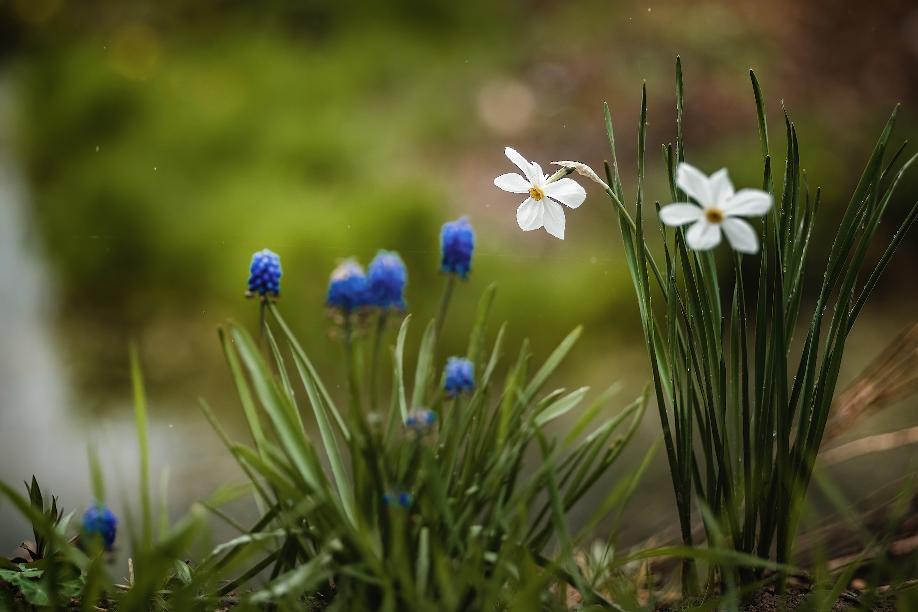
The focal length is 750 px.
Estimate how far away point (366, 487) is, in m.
0.370
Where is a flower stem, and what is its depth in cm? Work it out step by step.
Position in the image: (350, 366)
Opposite edges: (346, 311), (353, 415)
Apparent span = √((353 - 346)² + (415 - 311)²) = 104 px
Real span ≈ 4.8 cm
Depth = focal length · real span / apparent span = 750 · 4.8 / 104 = 34.6 cm
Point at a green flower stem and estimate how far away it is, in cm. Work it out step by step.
Position in the image: (634, 231)
Opposite edges: (606, 163), (666, 297)
Apparent span = √((666 - 606)² + (297 - 163)²) = 147 px
Real span ≈ 8.6 cm
Depth = focal length · real span / apparent span = 750 · 8.6 / 147 = 43.9 cm
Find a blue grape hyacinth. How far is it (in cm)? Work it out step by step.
Position in the image: (457, 247)
Opposite edges: (455, 273), (460, 219)
Apparent span = √((460 - 455)² + (273 - 219)²) = 54 px
Real span ≈ 2.9 cm
Depth = focal length · real span / apparent span = 750 · 2.9 / 54 = 40.3 cm
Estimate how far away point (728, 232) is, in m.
0.357
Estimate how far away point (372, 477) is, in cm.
36.5
